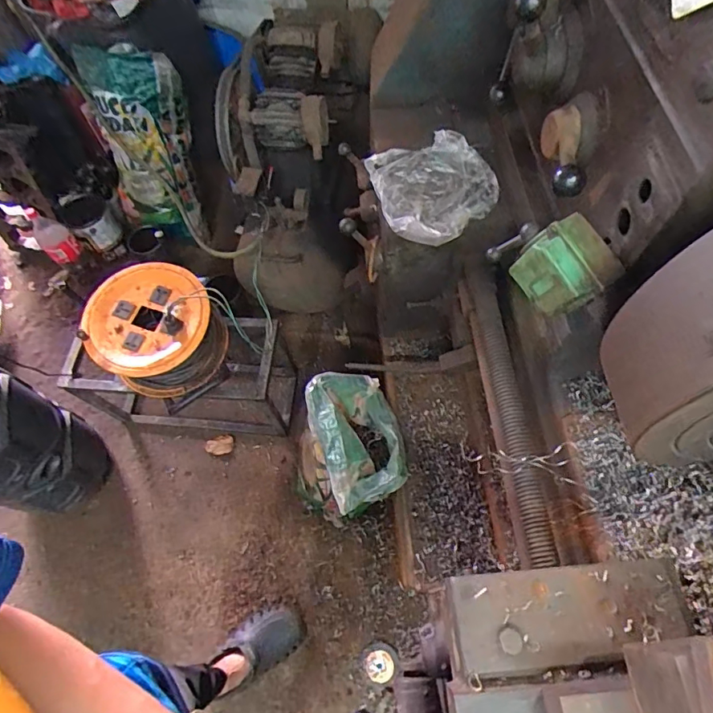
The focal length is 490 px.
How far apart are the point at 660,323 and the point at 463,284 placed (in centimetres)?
55.4

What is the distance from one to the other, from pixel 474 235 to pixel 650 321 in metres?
0.480

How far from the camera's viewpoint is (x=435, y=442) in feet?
3.495

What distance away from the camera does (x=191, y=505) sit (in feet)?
4.631

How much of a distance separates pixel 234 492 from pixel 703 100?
1340 mm

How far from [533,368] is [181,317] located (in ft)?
2.464

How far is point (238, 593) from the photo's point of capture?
1296 millimetres

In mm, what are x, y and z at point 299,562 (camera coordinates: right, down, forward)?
(-153, 557, 1317)

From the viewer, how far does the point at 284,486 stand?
1390 mm

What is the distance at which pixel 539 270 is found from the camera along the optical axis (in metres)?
0.565

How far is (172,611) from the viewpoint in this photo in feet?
4.204

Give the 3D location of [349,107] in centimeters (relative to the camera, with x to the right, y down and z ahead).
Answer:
(-2.1, -74.9, 146.5)

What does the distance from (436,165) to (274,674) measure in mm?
1215

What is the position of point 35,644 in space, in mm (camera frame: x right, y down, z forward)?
(-258, 231, 391)

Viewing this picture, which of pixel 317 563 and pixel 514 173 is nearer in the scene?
pixel 514 173

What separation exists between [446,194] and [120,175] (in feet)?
3.686

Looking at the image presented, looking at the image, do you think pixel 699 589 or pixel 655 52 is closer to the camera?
pixel 655 52

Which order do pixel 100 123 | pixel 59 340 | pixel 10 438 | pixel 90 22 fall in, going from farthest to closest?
pixel 59 340 → pixel 100 123 → pixel 90 22 → pixel 10 438

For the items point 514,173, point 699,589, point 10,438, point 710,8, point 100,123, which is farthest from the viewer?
point 100,123

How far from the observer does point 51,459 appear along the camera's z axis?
45.91 inches

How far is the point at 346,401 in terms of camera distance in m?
1.060

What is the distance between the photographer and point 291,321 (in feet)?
5.152

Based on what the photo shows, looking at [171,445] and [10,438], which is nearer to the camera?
[10,438]
